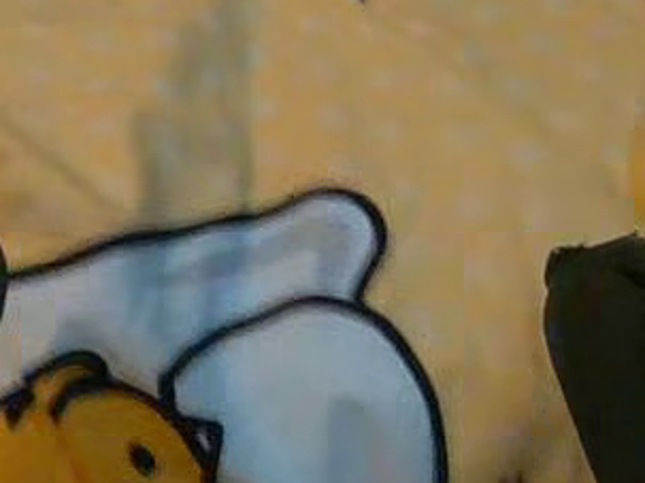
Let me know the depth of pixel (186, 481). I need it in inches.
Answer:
11.1 in
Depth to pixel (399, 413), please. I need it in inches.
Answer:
11.8 in
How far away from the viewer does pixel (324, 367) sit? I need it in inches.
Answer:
11.7 in
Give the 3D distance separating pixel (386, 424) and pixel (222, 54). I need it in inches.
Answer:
6.6 in
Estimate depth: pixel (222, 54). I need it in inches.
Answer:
14.2 in
